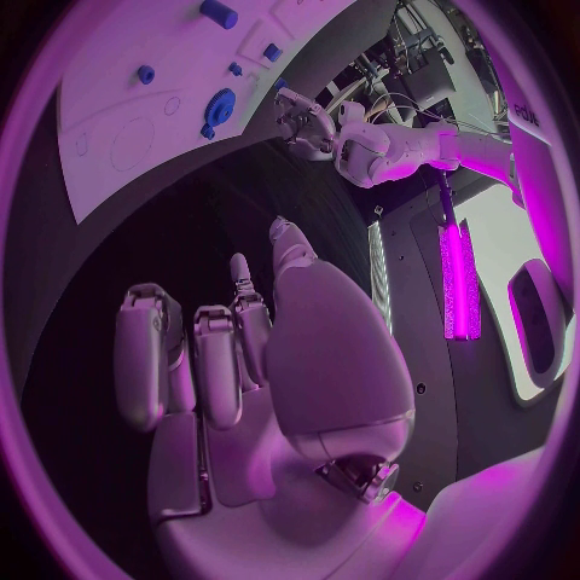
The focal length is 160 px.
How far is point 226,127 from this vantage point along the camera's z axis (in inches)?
10.61

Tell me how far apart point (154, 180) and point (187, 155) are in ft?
0.270

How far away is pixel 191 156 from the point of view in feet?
0.835

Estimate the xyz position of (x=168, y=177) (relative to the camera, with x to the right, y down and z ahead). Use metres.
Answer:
(-0.221, -0.170, 0.231)

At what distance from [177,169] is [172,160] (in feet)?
0.104

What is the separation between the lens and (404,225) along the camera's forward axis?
2.108m

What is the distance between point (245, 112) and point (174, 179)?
19.5cm

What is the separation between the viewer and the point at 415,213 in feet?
6.708

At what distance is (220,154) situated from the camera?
348mm

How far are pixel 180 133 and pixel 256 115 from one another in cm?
27.4

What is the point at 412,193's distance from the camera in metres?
2.299

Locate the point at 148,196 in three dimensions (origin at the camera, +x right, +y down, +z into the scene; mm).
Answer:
(-245, -133, 209)

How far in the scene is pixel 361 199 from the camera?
2604mm

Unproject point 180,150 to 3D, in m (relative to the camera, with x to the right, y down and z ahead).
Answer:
(-0.179, -0.190, 0.203)

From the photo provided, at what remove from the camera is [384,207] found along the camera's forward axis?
2547 mm

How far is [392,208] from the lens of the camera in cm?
251.9
